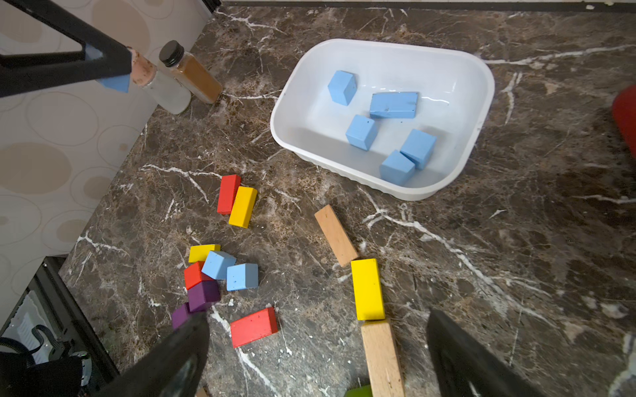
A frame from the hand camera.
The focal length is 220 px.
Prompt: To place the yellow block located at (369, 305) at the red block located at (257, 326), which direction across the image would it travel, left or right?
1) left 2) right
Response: 1

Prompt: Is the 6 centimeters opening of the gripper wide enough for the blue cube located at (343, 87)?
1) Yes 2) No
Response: 1

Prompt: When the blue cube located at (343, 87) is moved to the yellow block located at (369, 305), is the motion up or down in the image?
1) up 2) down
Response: 2

